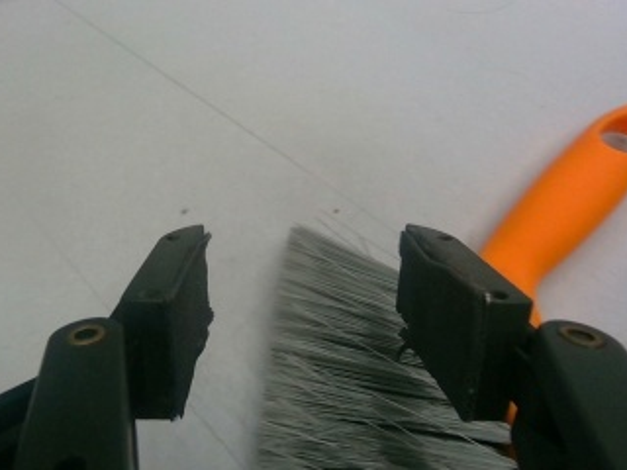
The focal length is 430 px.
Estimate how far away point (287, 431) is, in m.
0.125
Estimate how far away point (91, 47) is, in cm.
23.3
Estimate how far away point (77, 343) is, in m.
0.064
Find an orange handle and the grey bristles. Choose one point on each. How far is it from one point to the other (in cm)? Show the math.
Orange handle: at (577, 196), depth: about 14.7 cm
Grey bristles: at (341, 361), depth: about 13.5 cm
Difference across the image: about 10.0 cm
Depth difference = 14.7 - 13.5 = 1.2 cm
Total distance = sqrt(difference across the image^2 + depth difference^2) = sqrt(10.0^2 + 1.2^2) = 10.1 cm
